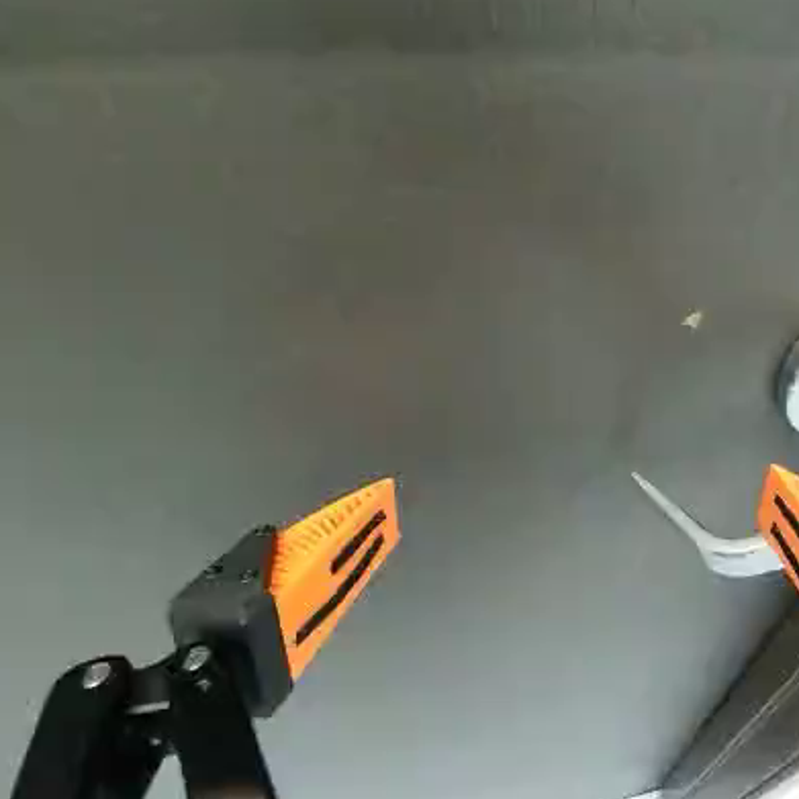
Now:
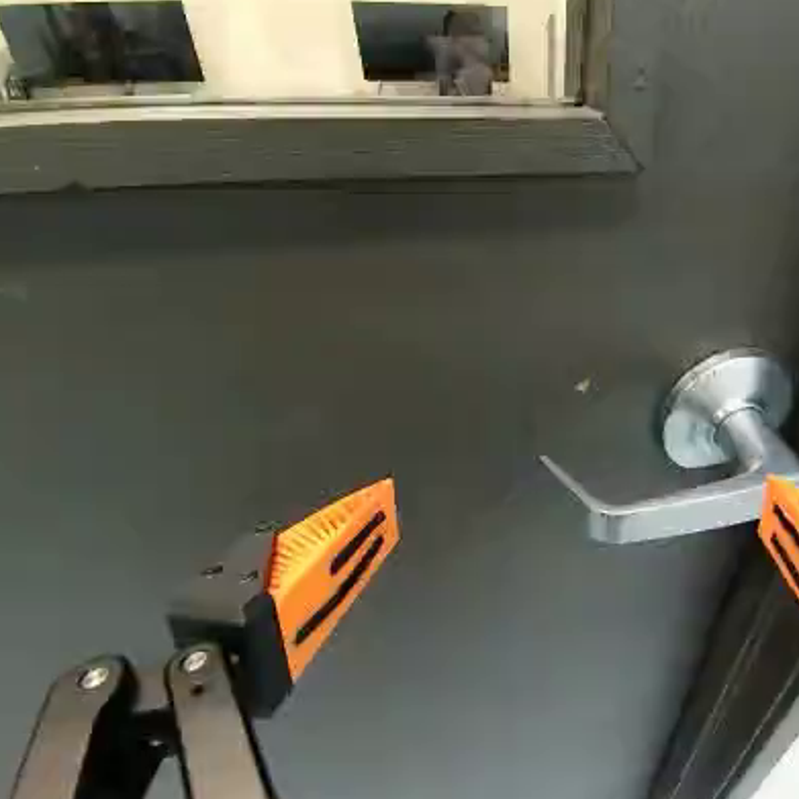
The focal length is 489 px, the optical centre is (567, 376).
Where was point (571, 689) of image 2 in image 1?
[617, 665]
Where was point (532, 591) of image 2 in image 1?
[588, 571]
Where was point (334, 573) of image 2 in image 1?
on the gripper
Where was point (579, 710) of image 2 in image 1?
[622, 682]
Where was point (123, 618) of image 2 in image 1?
[94, 598]
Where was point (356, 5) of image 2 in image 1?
out of view
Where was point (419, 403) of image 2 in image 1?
[465, 339]
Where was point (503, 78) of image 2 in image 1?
out of view
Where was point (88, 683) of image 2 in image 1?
on the gripper
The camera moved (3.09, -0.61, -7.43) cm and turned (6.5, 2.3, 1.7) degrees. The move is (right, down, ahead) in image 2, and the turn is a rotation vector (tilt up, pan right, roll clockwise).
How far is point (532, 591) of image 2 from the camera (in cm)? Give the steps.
Same point in image 1: (588, 571)
Lens distortion: small
Corrected for the turn = (588, 571) rotated by (-6.5, -2.3, -1.7) degrees = (576, 638)
Disparity in y = 638 − 591 = 47 px
Pixels from centre = 638 − 376 = 262 px
Depth = (focal length × move down − pixels from centre × move ahead) ÷ disparity = (489 × (-0.61) − 262 × (-7.43)) ÷ 47 = (-298.29 − (-1946.66)) ÷ 47 = 1648.37 ÷ 47 = 35.1 cm
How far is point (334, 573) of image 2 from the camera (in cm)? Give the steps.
Same point in image 1: it moves with the camera, so can't triangulate
Depth by eye ≈ 14.4 cm
